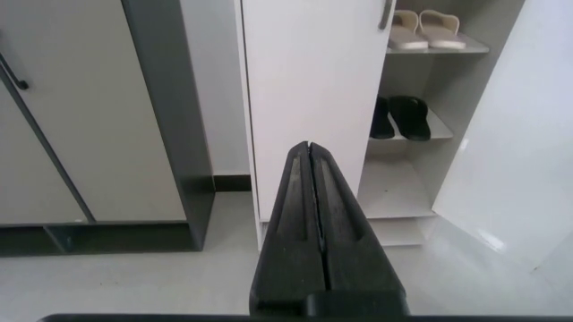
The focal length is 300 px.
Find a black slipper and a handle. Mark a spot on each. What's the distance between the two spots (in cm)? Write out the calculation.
Black slipper: at (408, 107), depth ≈ 78.4 cm
Handle: at (22, 85), depth ≈ 55.0 cm
Gap across the image ≈ 80.0 cm
Depth gap = 78.4 − 55.0 = 23.4 cm
Distance = √(gap across the image² + depth gap²) = √(80.0² + 23.4²) = 83.4 cm
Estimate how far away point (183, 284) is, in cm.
80.3
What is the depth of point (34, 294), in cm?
79.0
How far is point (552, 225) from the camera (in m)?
0.580
